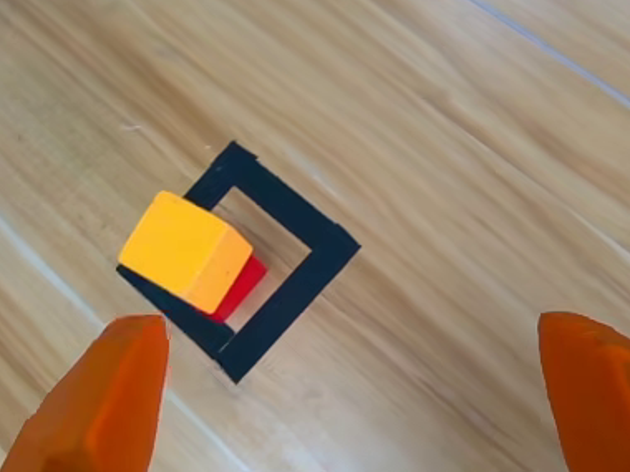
| the surface at (231, 471) camera range | 0.336 m |
| the surface at (58, 351) distance from viewpoint | 0.373 m |
| depth to the surface at (178, 240) | 0.290 m |
| depth of the surface at (496, 90) | 0.373 m |
| range to the surface at (75, 70) | 0.428 m |
| the surface at (602, 237) z-depth | 0.338 m |
| measured distance the surface at (178, 240) to the surface at (75, 70) | 0.197 m |
| the surface at (493, 81) distance from lens | 0.375 m |
